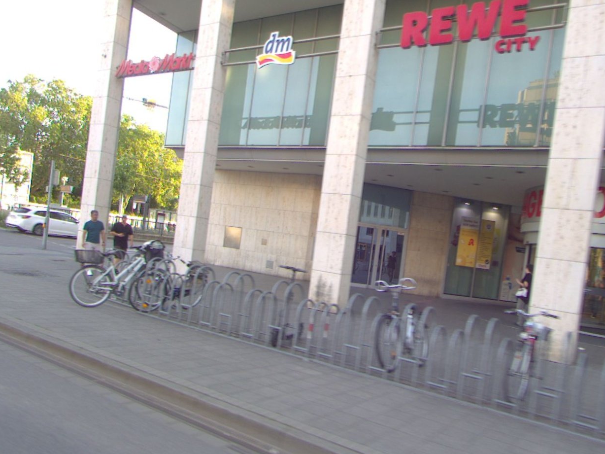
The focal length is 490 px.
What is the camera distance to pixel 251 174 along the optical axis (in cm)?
2144

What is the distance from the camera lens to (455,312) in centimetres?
1464

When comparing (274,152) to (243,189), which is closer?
(274,152)

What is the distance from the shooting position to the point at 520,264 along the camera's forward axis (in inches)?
804

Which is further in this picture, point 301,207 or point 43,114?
point 43,114

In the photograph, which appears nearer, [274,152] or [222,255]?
[274,152]

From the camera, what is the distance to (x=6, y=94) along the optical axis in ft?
278

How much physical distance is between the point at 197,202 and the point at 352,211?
5176 mm

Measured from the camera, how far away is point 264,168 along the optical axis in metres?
20.0

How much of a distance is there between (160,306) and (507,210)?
53.9 ft

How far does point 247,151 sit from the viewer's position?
1839cm

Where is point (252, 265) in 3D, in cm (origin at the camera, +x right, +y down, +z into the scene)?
(-213, 161, 2100)

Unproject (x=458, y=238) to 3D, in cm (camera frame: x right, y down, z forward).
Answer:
(764, 53, 2339)

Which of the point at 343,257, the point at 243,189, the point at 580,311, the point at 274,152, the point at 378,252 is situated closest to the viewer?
the point at 580,311

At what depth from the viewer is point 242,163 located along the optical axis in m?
19.3

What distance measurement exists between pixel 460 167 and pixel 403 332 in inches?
340

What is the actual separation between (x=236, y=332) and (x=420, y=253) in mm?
13422

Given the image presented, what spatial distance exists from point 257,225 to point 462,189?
28.2 feet

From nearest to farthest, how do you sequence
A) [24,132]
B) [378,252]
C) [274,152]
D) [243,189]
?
[274,152]
[378,252]
[243,189]
[24,132]

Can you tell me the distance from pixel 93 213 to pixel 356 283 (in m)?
11.6

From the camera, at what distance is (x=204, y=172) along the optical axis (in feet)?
47.8

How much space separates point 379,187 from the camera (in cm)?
2012

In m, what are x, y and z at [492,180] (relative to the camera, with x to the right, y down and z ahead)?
(6.05, -1.42, 15.23)
